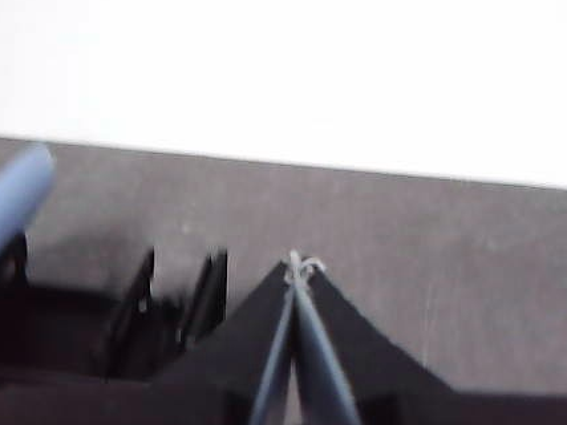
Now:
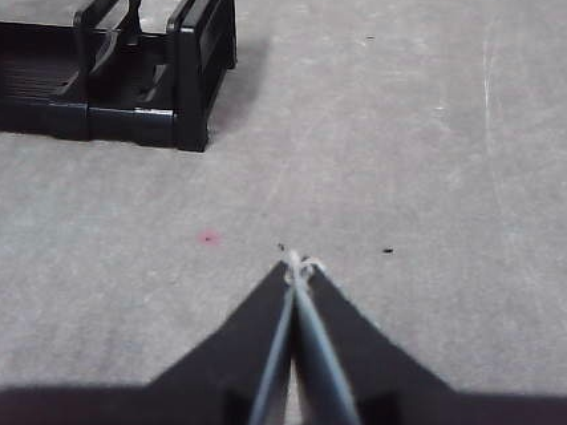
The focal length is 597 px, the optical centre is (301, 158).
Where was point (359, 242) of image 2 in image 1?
out of view
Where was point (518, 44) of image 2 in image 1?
[455, 305]
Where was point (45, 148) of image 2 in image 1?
hidden
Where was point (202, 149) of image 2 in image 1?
hidden
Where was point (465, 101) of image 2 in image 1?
hidden
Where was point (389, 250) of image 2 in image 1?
out of view
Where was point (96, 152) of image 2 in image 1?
hidden
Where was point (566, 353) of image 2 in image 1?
out of view
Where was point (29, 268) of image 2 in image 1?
out of view
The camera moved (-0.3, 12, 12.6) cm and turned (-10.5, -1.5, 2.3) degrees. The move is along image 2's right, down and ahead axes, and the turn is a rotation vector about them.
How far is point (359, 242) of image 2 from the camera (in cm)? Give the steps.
In image 1: out of view, so can't triangulate
Depth by eye ~ 29.6 cm
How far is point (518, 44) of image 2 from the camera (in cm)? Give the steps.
In image 1: (455, 305)
Lens distortion: small
Without the rotation = (455, 305) rotated by (10.5, 1.5, -2.3) degrees = (471, 187)
Shift in y = 187 - 44 = 143 px
Pixels from centre = 187 - 158 = 29 px
Depth = (focal length * move down - pixels from centre * move ahead) / shift = (597 * 12 - 29 * 12.6) / 143 = (7164 - 365.4) / 143 = 6798.6 / 143 = 47.5 cm
